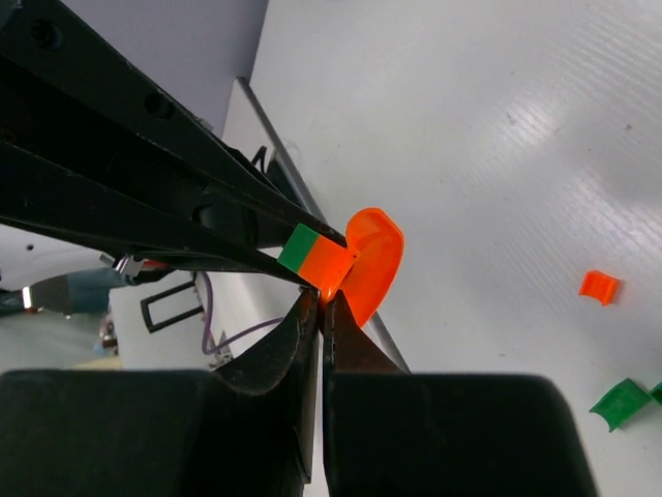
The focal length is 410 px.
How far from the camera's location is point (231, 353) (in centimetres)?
91.9

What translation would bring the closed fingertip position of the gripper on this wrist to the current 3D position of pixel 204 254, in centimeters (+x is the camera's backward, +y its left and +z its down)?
(0.7, 4.2, -1.6)

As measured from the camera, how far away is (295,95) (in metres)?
0.542

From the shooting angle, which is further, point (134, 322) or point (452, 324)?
point (134, 322)

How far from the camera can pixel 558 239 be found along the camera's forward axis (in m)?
0.269

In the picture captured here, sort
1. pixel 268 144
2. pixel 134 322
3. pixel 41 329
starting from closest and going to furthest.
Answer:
pixel 268 144
pixel 134 322
pixel 41 329

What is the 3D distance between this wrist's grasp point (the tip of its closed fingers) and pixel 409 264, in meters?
0.256

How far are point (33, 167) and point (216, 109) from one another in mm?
665

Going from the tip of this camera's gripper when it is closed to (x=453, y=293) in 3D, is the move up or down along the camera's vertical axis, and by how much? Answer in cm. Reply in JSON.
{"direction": "down", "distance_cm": 2.2}

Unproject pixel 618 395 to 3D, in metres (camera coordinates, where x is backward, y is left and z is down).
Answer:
(-0.237, -0.165, 0.088)

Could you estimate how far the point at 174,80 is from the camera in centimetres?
65.2

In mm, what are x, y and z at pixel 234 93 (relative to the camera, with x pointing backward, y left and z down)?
(-702, 181, -265)

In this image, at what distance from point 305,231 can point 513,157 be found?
207 millimetres

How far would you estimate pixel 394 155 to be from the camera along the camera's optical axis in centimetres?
39.4

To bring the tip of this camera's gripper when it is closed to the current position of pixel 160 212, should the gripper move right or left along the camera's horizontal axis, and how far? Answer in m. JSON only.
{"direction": "left", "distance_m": 0.054}

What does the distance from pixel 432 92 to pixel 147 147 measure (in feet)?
0.892

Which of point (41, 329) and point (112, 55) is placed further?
point (41, 329)

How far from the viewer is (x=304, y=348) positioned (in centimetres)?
9.0

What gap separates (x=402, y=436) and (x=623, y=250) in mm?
264

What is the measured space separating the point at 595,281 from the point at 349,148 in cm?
28.5

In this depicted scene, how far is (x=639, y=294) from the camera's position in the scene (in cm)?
23.3

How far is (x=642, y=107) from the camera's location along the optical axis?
0.221 meters

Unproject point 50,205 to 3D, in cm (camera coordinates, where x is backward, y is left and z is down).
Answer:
(-11.8, 8.5, -1.2)

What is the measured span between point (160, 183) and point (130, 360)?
2494 mm

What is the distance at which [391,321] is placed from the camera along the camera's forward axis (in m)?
0.428

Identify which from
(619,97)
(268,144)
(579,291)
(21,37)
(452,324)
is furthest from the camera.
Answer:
(268,144)
